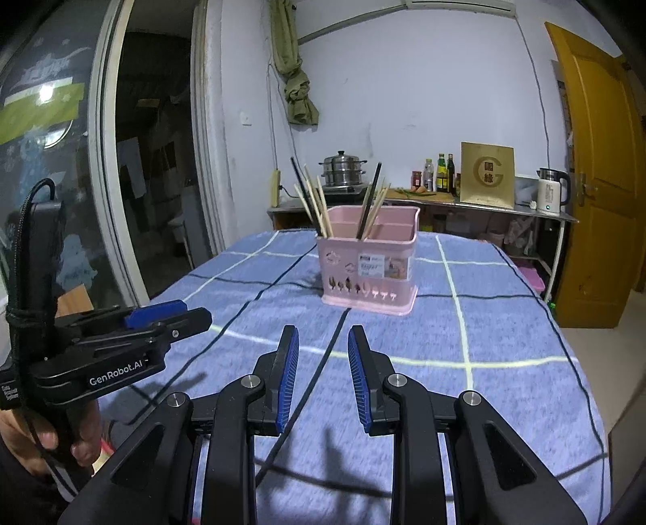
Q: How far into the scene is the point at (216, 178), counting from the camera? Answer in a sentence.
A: The point at (216, 178) appears at a camera distance of 1.20 m.
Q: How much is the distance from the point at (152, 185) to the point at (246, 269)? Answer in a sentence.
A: A straight line from the point at (152, 185) to the point at (246, 269) would be 3.12 m long.
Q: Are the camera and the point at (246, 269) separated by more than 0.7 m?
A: No
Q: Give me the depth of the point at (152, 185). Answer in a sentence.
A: The distance from the camera to the point at (152, 185) is 2.60 m.
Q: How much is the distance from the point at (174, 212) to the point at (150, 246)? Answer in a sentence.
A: A straight line from the point at (174, 212) to the point at (150, 246) would be 0.68 m long.
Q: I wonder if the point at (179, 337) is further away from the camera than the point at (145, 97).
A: No
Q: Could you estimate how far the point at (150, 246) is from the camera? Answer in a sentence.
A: The distance from the camera to the point at (150, 246) is 2.97 m.
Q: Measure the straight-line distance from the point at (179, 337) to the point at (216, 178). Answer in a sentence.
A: The distance from the point at (179, 337) to the point at (216, 178) is 1.28 m.
